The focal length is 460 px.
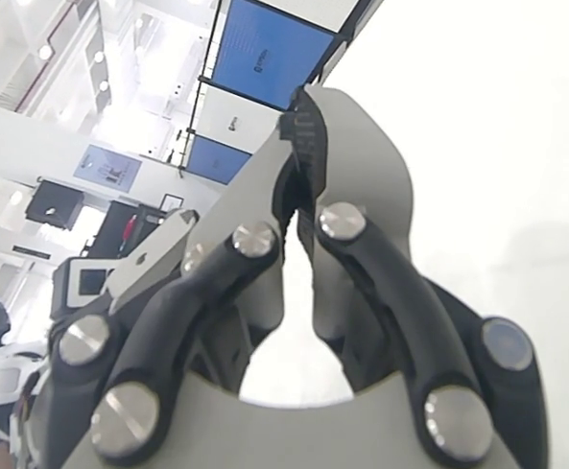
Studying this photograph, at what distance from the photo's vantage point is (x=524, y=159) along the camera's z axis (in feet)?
0.69

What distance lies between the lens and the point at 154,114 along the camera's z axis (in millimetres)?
6754

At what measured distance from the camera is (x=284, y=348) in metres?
0.50

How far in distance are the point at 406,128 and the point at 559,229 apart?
18.5 centimetres

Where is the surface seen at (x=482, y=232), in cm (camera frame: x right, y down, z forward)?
(10.8, -0.3, 23.3)

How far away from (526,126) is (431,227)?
0.09 m

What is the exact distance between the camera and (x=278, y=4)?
2.79m

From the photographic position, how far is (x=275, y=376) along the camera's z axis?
503 mm

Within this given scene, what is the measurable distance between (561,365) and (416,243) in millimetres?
129

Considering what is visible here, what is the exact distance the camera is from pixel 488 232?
0.23 meters

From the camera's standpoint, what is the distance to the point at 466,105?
26.9 centimetres

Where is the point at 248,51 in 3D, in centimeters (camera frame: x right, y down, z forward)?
(-25.6, -148.8, 327.9)

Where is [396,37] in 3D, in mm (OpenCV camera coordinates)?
(123, -208, 419)

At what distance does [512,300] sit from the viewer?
203 millimetres

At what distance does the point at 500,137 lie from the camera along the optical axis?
0.23m

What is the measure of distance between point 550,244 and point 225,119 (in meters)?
4.28
